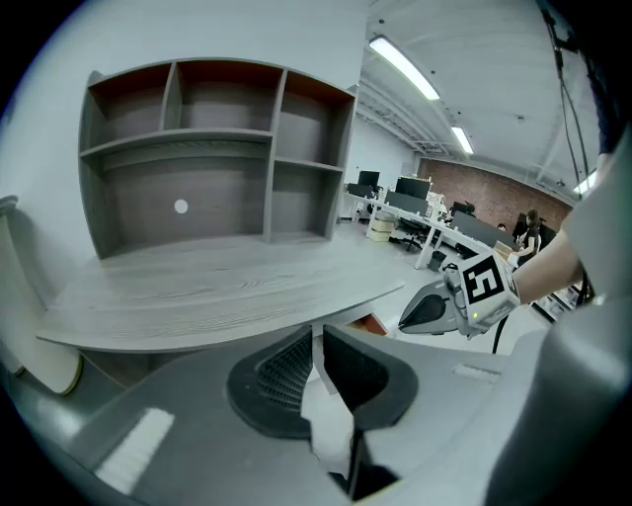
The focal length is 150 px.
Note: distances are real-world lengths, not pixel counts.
Measured point to point, the point at <393, 190> and the point at <342, 245> are 2593 mm apart.
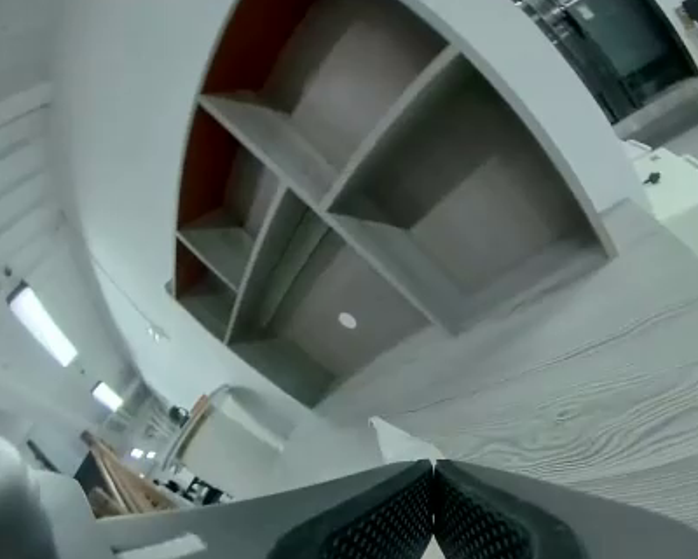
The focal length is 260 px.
Measured point to point, the point at <541, 128> and the point at <369, 275> are 414 mm apart.
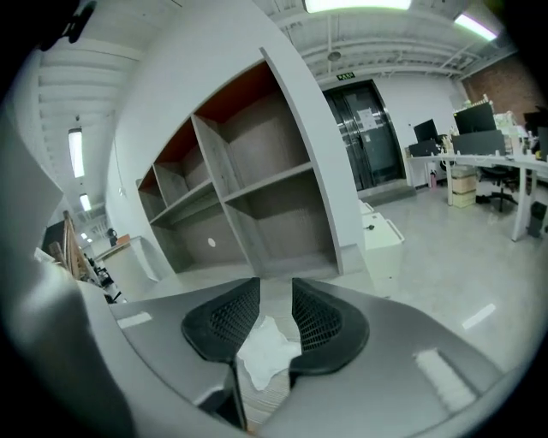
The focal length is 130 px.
Measured point to point, the point at <370, 209> and the point at <327, 211> are 1062 mm apart.
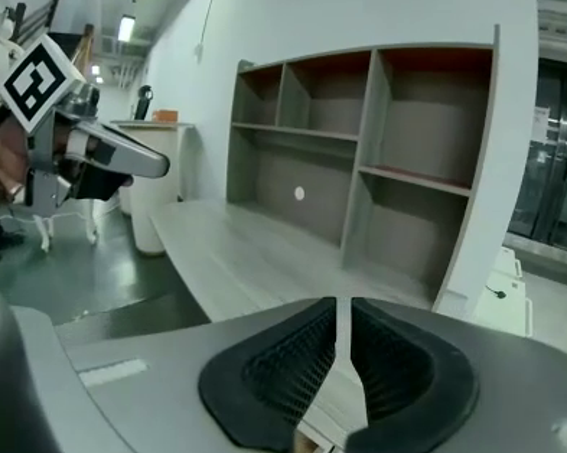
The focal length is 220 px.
Measured point to point, the point at <244, 227> and the point at <170, 140> are 746 mm apart.
